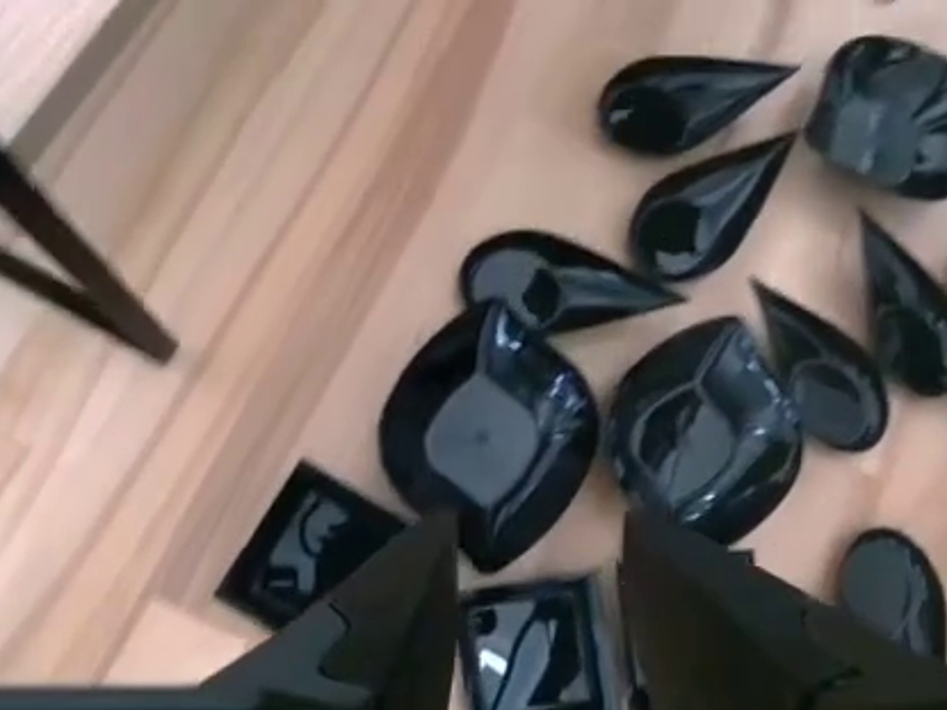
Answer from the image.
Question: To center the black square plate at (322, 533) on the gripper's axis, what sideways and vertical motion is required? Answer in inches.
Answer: left by 2.9 inches / down by 3.5 inches

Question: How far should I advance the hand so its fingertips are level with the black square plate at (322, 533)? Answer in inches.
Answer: approx. 6.5 inches

